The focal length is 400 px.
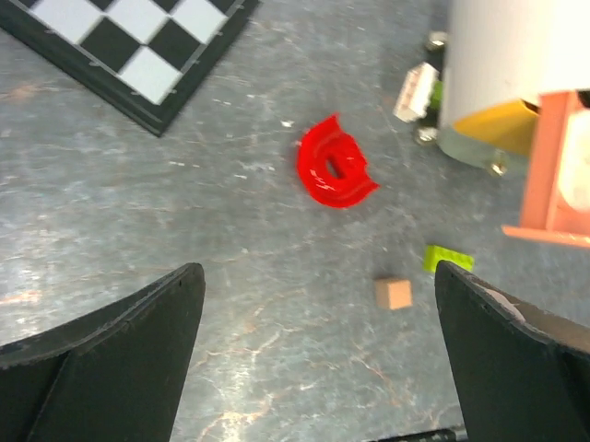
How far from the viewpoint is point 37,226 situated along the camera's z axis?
34.3 cm

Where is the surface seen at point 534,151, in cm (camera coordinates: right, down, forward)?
(20.1, -5.8, 31.9)

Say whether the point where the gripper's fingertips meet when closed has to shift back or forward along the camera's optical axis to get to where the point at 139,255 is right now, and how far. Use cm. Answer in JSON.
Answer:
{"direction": "forward", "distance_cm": 22.2}

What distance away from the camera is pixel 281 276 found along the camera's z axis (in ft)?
1.379

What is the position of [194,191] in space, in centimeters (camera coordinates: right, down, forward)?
(-9.5, -2.9, 39.1)

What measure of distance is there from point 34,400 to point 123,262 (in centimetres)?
32.3

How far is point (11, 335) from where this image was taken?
0.335 m

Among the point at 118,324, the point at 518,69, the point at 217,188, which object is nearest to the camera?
the point at 118,324

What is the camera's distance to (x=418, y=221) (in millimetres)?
488

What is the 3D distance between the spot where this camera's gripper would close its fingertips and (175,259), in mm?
263

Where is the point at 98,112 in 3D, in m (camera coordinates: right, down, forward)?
(-0.172, -0.095, 0.362)

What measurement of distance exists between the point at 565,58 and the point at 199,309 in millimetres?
331

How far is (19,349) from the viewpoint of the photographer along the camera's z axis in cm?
8.1

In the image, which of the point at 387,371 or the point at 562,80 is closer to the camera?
the point at 562,80

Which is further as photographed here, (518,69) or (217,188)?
(217,188)

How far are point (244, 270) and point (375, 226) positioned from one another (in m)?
0.162

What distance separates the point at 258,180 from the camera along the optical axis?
0.414 meters

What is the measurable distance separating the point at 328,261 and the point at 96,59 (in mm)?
285

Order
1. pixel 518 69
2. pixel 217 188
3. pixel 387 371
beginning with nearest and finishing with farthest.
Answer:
1. pixel 518 69
2. pixel 217 188
3. pixel 387 371

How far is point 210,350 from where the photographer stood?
0.392 metres

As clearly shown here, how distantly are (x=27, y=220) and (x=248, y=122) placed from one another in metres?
0.211

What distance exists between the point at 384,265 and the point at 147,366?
39.3 cm

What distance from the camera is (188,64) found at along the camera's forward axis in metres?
0.355

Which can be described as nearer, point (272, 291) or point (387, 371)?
point (272, 291)

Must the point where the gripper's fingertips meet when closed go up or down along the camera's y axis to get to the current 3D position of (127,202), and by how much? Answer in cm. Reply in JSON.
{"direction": "up", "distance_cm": 3.6}

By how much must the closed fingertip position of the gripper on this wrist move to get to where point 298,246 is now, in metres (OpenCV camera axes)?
(-0.005, 0.008, 0.279)

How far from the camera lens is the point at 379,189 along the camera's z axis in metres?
0.468
